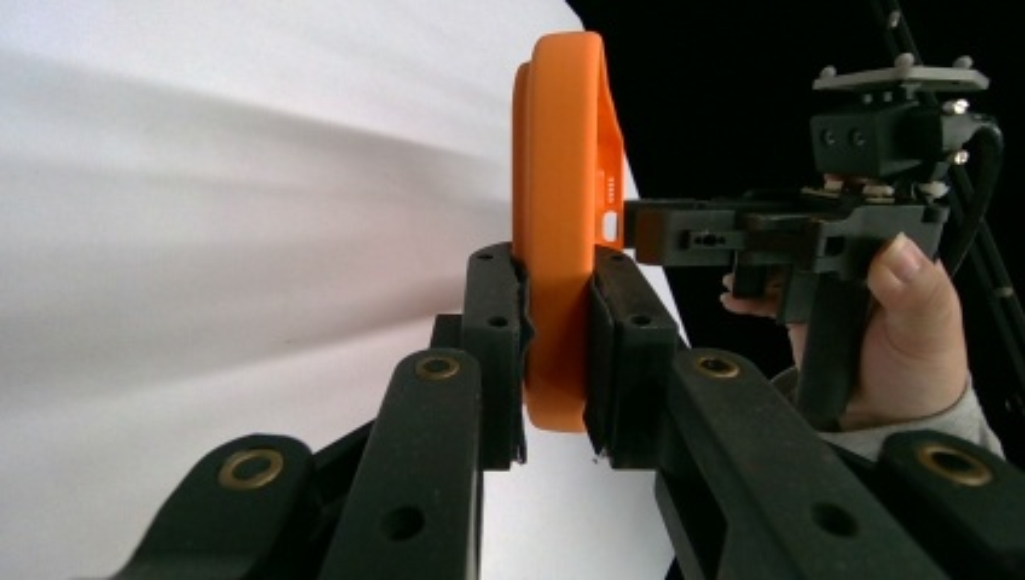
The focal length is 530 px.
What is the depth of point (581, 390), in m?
0.104
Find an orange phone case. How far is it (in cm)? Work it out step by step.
Pixel: (566, 138)
Opposite edges: (568, 32), (568, 431)
Size in the image = 431 - 32 = 399 px
True size ≈ 7.7 cm
Distance from the camera = focal length * true size / size in the image = 530 * 7.7 / 399 = 10.2 cm
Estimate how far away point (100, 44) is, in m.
0.136
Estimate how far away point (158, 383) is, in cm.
12.5
